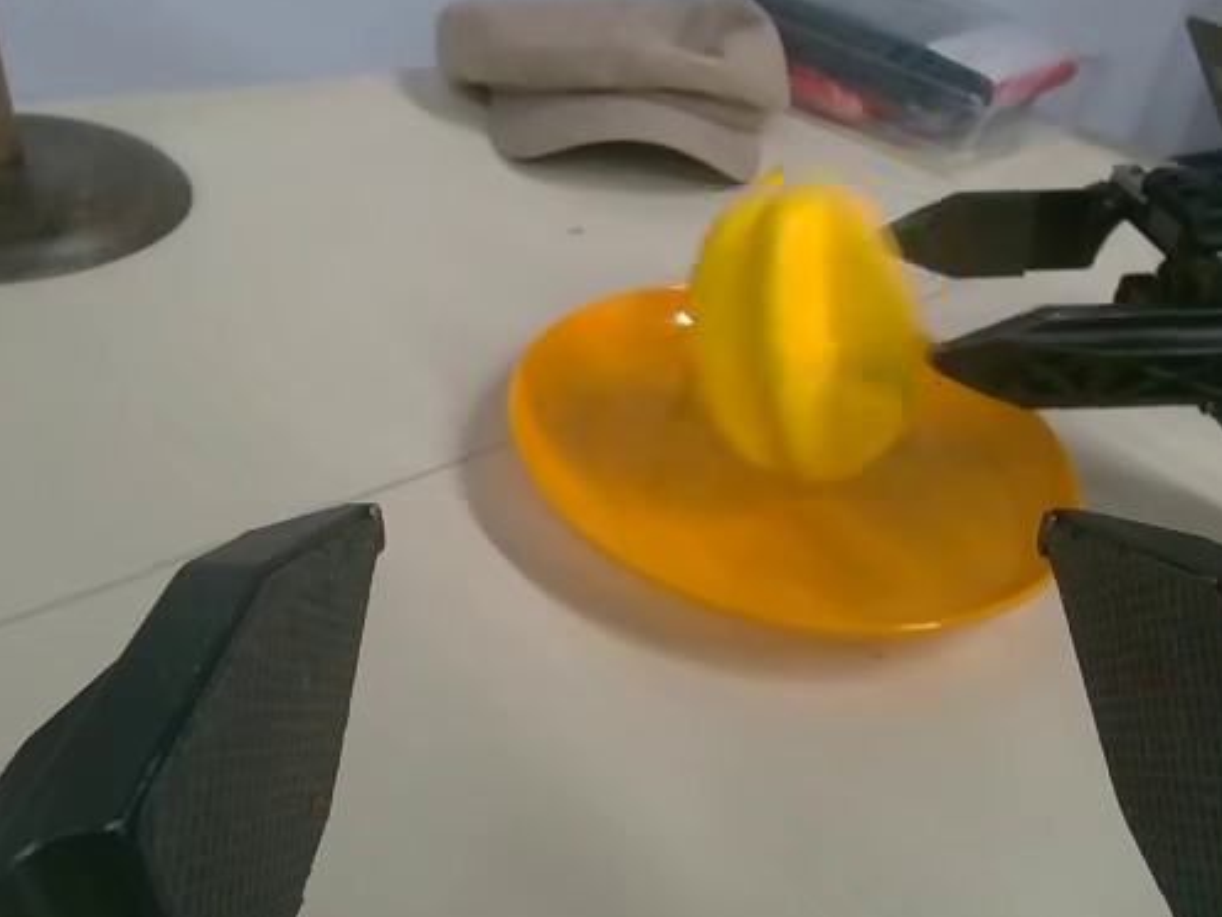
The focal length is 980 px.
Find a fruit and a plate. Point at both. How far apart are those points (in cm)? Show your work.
Fruit: at (801, 334), depth: about 25.8 cm
Plate: at (651, 501), depth: about 30.7 cm
Gap across the image: about 6.0 cm
Depth gap = 30.7 - 25.8 = 4.9 cm
Distance = sqrt(gap across the image^2 + depth gap^2) = sqrt(6.0^2 + 4.9^2) = 7.7 cm
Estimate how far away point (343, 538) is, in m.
0.09
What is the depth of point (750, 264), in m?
0.26
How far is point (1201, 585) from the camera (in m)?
0.07
